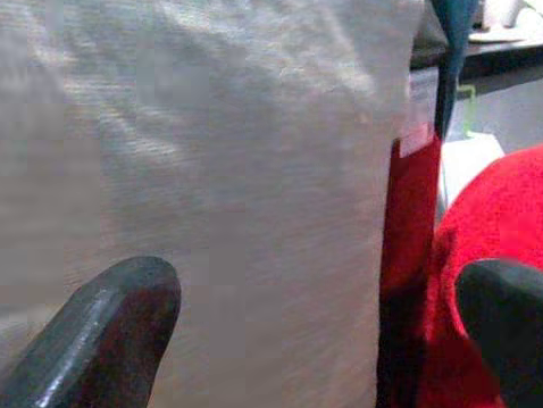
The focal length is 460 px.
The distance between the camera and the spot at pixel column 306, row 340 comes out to 27.3 centimetres.
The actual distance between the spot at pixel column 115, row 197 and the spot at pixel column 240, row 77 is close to 7.1 centimetres.
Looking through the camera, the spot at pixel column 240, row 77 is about 19.4 centimetres away.
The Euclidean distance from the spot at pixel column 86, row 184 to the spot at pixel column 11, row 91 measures 3.6 centimetres.
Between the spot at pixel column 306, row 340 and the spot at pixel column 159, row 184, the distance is 14.6 centimetres.
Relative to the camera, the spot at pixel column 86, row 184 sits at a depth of 15.7 centimetres.
